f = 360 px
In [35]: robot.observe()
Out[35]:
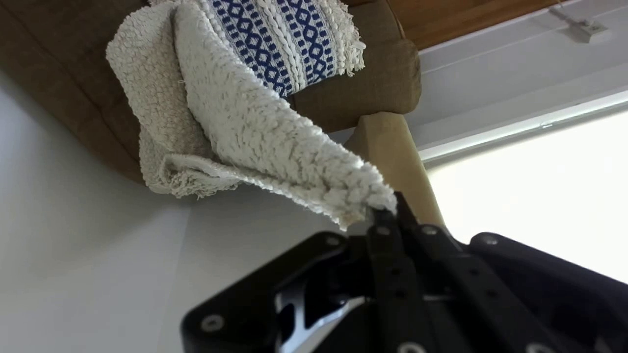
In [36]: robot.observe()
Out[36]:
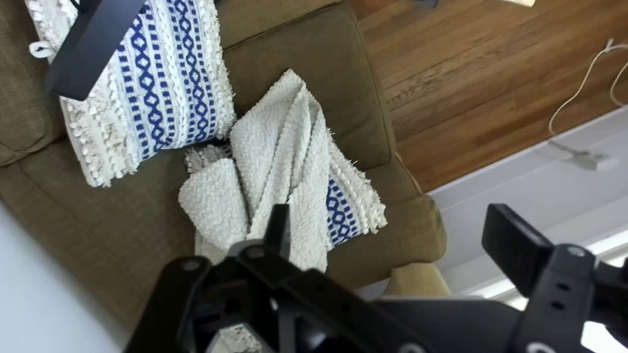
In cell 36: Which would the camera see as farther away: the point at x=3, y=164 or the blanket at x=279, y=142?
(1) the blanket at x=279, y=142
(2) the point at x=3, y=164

(1) the blanket at x=279, y=142

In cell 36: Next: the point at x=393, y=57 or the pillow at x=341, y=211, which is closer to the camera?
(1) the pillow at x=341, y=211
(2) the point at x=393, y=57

(1) the pillow at x=341, y=211

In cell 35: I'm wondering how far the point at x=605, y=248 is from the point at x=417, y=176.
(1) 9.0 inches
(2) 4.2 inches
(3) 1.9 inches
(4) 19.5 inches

(4) 19.5 inches

